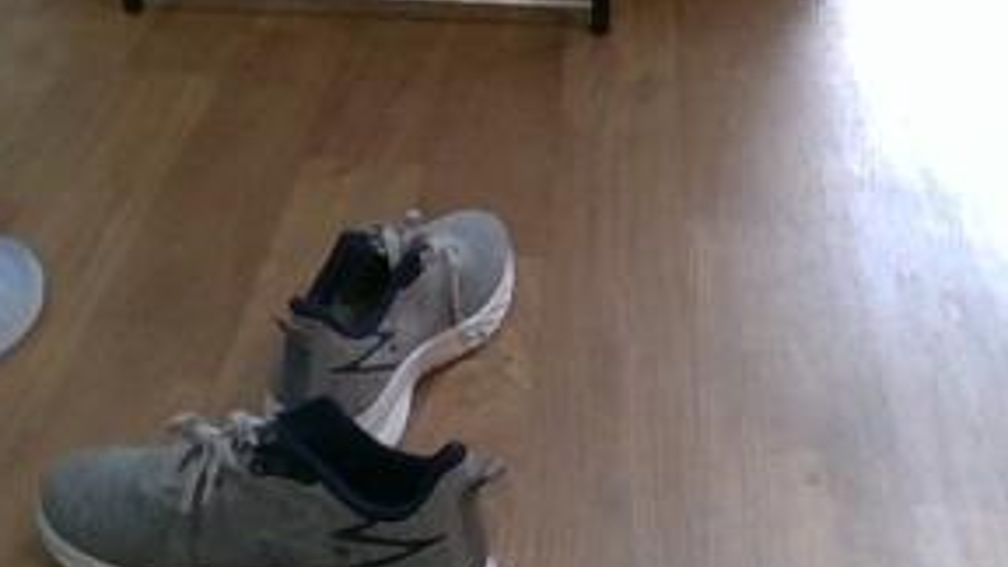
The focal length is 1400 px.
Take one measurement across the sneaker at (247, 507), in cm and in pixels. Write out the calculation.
Actual span ≈ 24.8 cm
Endpoints: (61, 464), (491, 565)
Span in the image = sqrt((491 - 61)^2 + (565 - 464)^2) = 442 px
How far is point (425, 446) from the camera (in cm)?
87.0
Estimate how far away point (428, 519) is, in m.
0.689
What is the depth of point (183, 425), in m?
0.758
